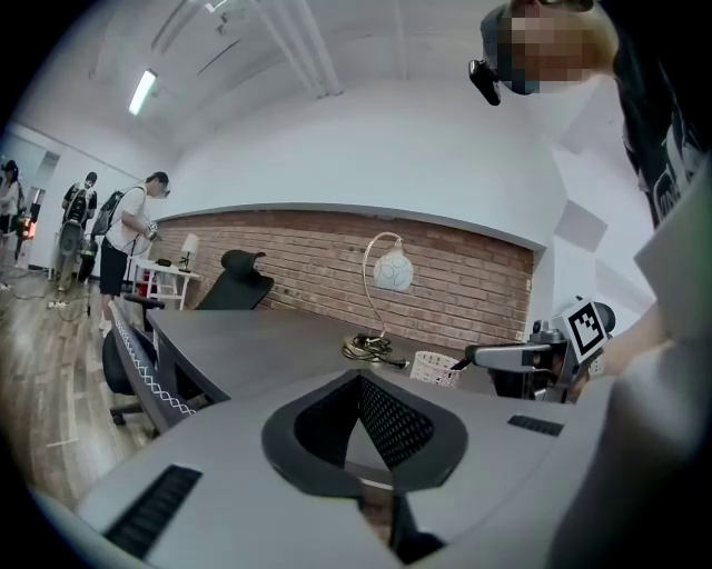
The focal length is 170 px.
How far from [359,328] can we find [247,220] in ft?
4.41

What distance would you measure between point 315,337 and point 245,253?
71.9 centimetres

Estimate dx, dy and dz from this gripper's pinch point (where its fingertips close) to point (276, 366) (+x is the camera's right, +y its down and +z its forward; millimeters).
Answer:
(-176, 117, 199)

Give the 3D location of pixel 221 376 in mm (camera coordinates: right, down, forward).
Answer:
(-222, 151, 211)

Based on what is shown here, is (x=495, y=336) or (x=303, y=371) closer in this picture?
(x=303, y=371)

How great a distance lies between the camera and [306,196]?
1006 millimetres

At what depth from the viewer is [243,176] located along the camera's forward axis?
1218 mm

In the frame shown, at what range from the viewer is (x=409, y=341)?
824mm

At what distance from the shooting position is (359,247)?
1028mm

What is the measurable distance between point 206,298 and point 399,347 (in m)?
1.19

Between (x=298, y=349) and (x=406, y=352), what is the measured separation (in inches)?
16.51

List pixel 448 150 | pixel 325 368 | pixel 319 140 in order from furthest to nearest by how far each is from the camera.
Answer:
pixel 319 140
pixel 448 150
pixel 325 368

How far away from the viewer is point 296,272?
3.641 feet

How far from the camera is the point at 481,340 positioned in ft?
2.64

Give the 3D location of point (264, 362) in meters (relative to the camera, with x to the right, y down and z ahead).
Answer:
(-0.194, 0.164, 0.305)

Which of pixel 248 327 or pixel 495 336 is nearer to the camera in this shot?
pixel 248 327

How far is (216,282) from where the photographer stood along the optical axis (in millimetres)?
945

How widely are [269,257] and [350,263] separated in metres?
0.65

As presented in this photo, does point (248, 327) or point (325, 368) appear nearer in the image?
point (325, 368)

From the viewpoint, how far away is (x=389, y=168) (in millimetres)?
897

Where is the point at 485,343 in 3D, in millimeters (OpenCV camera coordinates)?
(732, 342, 794)

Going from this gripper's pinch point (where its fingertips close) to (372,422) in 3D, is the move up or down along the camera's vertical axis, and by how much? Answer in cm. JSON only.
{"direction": "down", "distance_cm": 2.9}

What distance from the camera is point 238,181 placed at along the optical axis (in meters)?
1.22

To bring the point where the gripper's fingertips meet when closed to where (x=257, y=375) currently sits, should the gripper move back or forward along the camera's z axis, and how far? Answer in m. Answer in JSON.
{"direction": "forward", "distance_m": 0.145}

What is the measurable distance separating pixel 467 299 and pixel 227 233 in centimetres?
202.3

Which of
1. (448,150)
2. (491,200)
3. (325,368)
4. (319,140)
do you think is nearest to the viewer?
(325,368)

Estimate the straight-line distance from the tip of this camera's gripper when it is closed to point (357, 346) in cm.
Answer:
41.1
